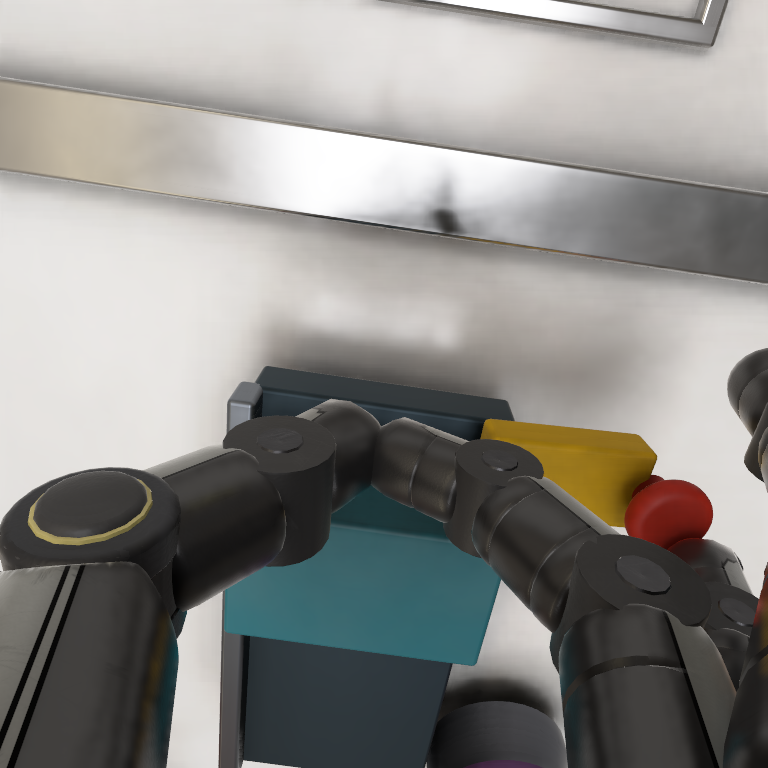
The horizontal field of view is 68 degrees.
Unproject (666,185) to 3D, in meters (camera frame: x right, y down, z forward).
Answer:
(0.094, -0.066, 0.188)

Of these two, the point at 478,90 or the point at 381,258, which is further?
the point at 381,258

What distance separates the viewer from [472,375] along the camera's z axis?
0.241m

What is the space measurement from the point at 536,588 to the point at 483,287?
0.140m

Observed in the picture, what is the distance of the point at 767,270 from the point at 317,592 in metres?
0.191

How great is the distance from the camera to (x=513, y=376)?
0.240 meters

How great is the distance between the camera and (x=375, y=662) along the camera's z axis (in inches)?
10.34

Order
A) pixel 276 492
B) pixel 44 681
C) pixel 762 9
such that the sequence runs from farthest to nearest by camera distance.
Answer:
pixel 762 9
pixel 276 492
pixel 44 681

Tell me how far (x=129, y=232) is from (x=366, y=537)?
15.1cm

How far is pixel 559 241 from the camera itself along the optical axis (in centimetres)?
19.7

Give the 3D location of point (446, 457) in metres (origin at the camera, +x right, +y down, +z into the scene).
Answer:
(0.015, 0.018, 0.137)

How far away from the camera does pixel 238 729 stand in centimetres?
26.8

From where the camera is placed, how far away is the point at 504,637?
11.92 inches

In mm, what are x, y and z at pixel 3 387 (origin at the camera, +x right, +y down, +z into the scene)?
(-171, 2, 253)

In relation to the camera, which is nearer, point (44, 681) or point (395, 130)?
point (44, 681)

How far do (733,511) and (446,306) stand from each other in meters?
0.169

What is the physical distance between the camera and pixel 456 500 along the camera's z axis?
134mm

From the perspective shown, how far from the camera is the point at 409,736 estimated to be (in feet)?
0.929

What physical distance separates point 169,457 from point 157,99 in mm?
152

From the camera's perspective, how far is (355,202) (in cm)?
19.5

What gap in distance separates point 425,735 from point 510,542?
0.219m

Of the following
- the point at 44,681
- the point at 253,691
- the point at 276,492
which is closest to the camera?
the point at 44,681

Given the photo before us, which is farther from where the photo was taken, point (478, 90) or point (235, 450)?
point (478, 90)
